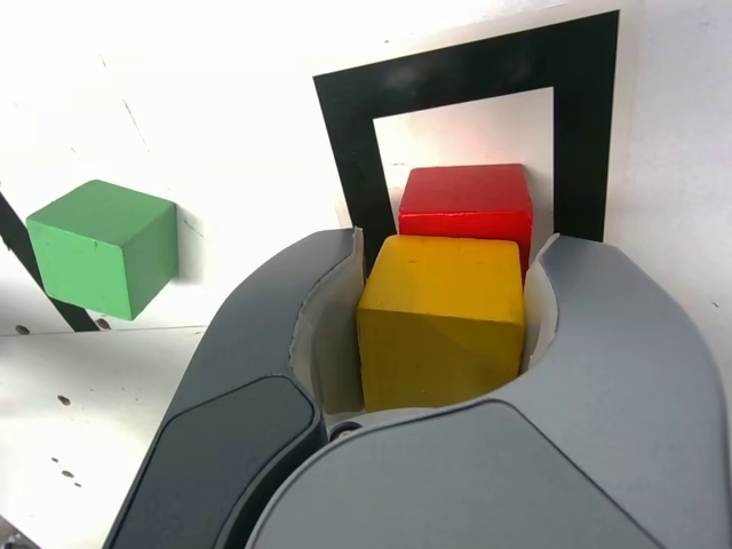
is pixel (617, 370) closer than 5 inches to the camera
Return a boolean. true
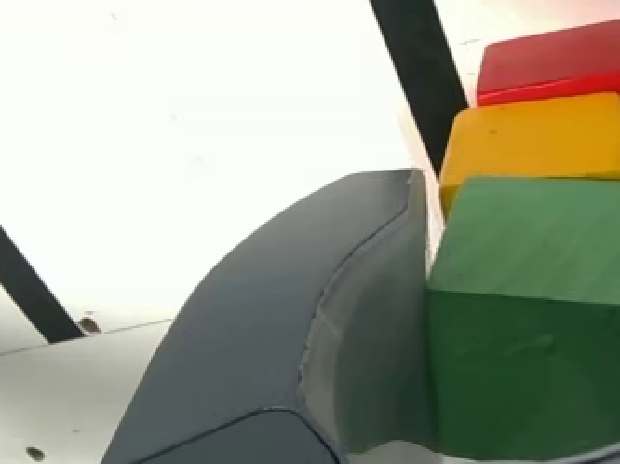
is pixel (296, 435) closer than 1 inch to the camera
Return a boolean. false
